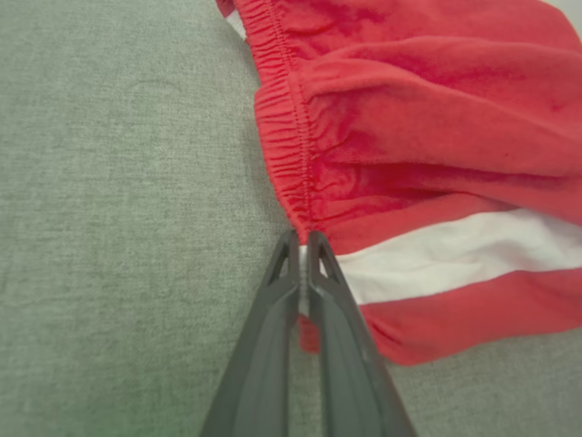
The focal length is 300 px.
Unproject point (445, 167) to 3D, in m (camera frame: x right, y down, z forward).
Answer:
(0.064, -0.021, 0.122)

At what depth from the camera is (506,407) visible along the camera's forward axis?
0.110 meters

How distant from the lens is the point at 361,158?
0.116m

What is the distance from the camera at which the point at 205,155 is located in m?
0.126

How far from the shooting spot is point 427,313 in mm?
107

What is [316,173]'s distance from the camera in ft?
0.387

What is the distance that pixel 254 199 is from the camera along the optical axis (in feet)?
0.399

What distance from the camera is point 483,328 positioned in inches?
4.40

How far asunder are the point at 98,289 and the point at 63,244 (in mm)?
20

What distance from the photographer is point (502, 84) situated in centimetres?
12.9

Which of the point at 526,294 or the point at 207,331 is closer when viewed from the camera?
the point at 207,331

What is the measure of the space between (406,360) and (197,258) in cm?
8.6

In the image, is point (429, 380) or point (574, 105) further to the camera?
point (574, 105)

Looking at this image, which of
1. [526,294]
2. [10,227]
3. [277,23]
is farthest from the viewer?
[277,23]

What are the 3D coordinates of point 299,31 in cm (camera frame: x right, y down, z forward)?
(0.4, -9.4, 15.0)

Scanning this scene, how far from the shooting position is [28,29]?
0.141 metres

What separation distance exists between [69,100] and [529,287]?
0.212m

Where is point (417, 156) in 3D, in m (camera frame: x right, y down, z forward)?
(0.048, -0.024, 0.113)

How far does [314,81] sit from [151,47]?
0.097 meters

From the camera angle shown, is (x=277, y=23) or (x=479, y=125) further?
(x=277, y=23)

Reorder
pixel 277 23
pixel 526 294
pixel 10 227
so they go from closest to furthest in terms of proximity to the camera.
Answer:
pixel 10 227, pixel 526 294, pixel 277 23

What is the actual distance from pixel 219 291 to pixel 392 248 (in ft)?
0.220

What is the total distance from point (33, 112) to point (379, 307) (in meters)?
0.157
